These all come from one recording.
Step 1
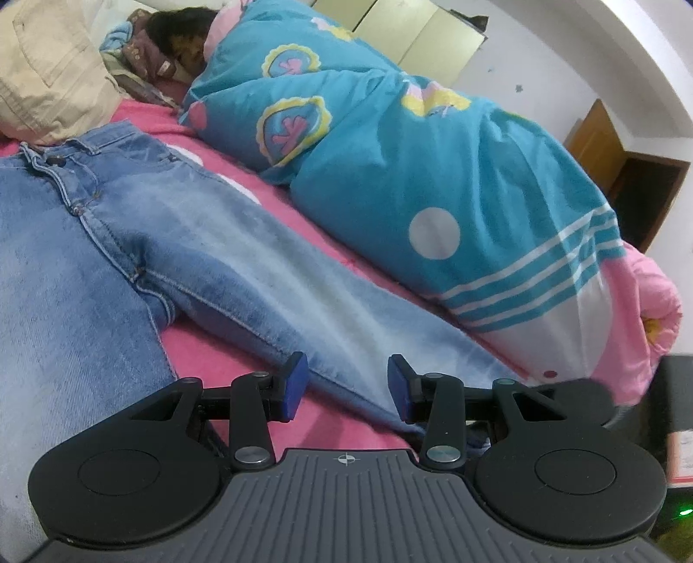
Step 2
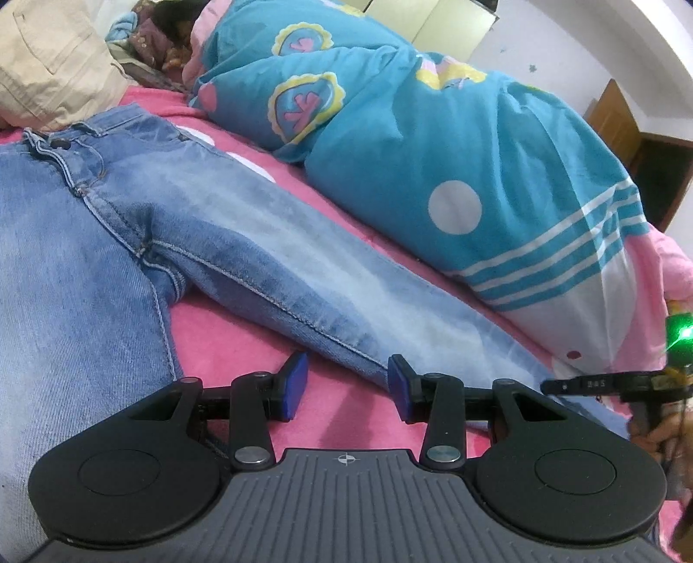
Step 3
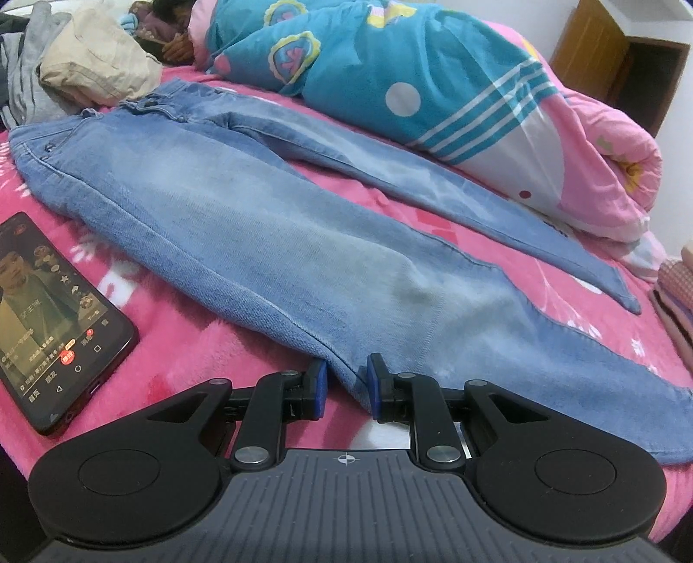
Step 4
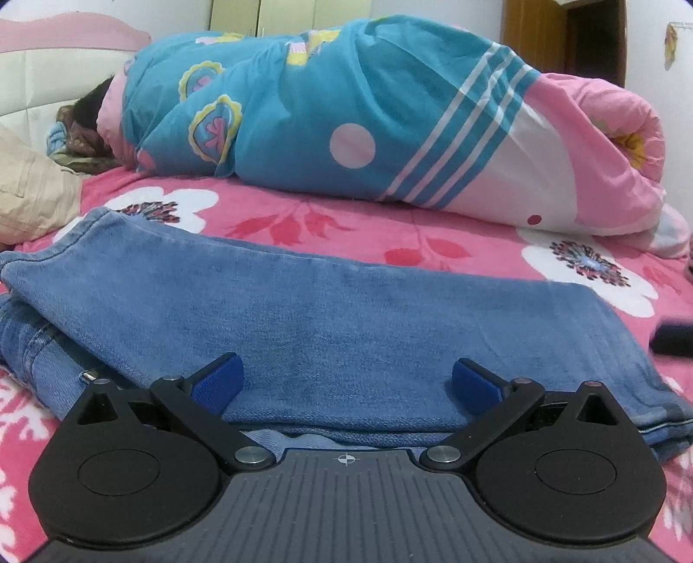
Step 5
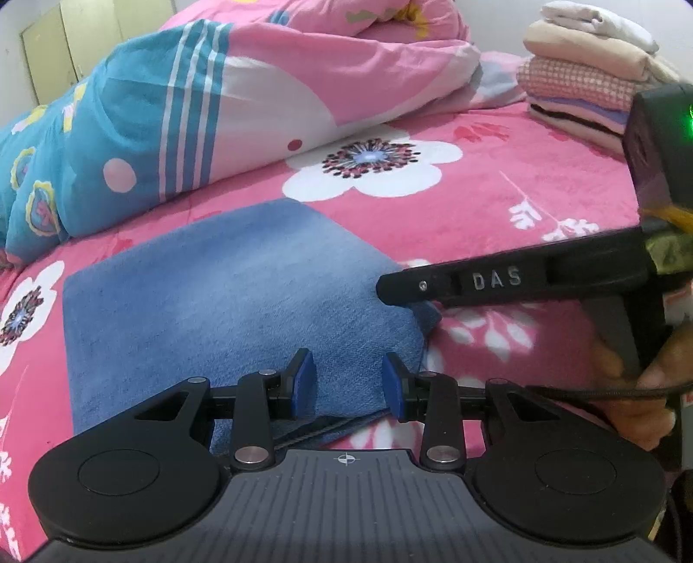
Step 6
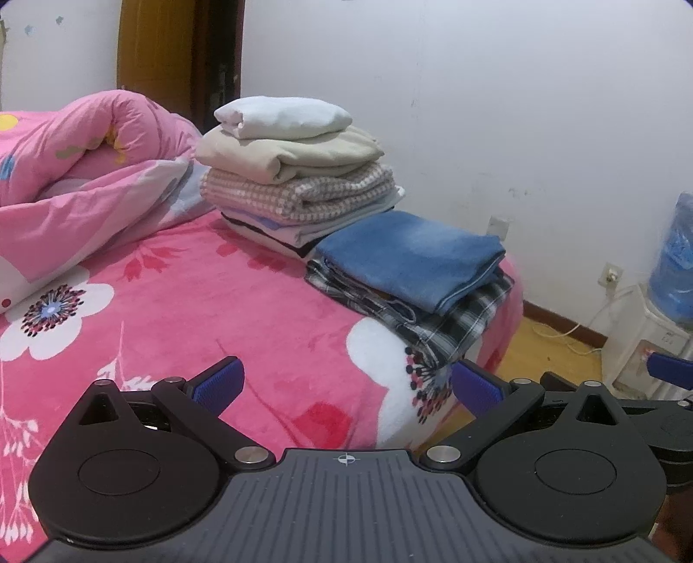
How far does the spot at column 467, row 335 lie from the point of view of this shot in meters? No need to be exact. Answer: 0.36
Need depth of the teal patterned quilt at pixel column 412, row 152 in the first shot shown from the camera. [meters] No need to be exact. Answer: 0.35
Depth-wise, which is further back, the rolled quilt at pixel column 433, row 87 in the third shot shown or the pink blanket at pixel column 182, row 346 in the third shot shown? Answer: rolled quilt
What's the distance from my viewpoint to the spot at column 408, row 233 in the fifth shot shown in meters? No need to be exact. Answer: 0.28
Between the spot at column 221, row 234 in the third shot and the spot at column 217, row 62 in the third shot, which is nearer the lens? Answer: spot at column 221, row 234 in the third shot
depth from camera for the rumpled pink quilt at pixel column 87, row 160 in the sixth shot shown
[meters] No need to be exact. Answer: 0.48
